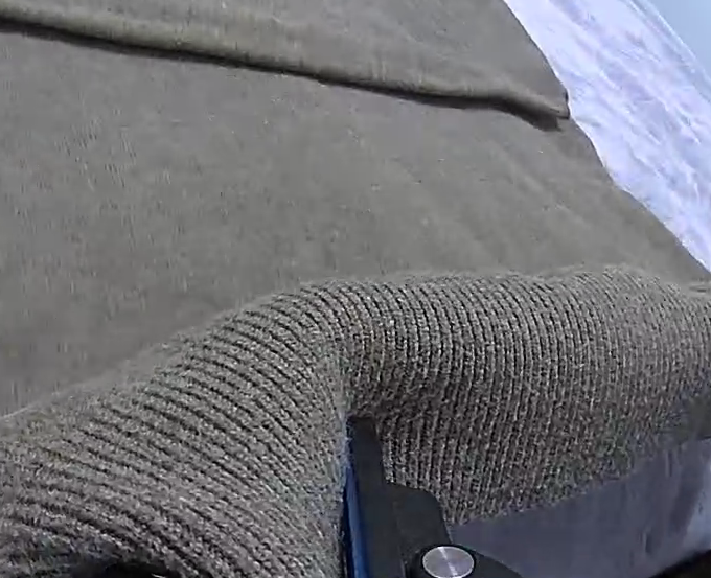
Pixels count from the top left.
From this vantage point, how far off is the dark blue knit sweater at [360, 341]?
Dark blue knit sweater not visible
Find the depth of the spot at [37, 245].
0.189 m
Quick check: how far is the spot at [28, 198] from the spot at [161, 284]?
0.056 m
